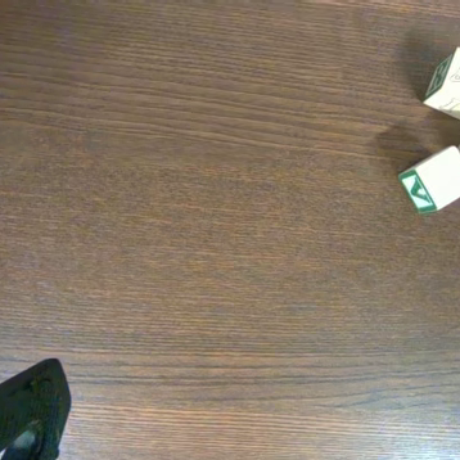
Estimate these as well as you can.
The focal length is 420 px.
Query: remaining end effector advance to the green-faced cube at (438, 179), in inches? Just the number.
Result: 6.9
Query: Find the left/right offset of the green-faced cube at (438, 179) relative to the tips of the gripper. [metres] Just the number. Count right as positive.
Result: 0.101
